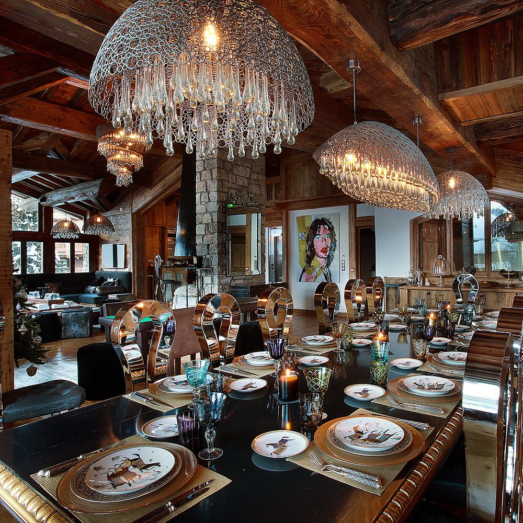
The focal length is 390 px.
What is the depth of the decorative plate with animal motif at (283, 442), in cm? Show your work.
Endpoints: (251, 444), (308, 444)
Actual size ≈ 16.1 cm
Size in pixels = 308 − 251 = 57 px
Depth = focal length × actual size ÷ size in pixels = 390 × 16.1 ÷ 57 = 110.2 cm
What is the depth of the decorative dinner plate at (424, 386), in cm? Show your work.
Endpoints: (400, 383), (454, 387)
Actual size ≈ 21.8 cm
Size in pixels = √((454 − 400)² + (387 − 383)²) = 54 px
Depth = focal length × actual size ÷ size in pixels = 390 × 21.8 ÷ 54 = 157.4 cm
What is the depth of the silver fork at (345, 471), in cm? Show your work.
Endpoints: (311, 459), (382, 486)
Actual size ≈ 18.5 cm
Size in pixels = √((382 − 311)² + (486 − 459)²) = 76 px
Depth = focal length × actual size ÷ size in pixels = 390 × 18.5 ÷ 76 = 94.9 cm
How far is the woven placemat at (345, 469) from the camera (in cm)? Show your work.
Endpoints: (287, 460), (433, 427)
Actual size ≈ 37.4 cm
Size in pixels = √((433 − 287)² + (460 − 427)²) = 150 px
Depth = focal length × actual size ÷ size in pixels = 390 × 37.4 ÷ 150 = 97.2 cm
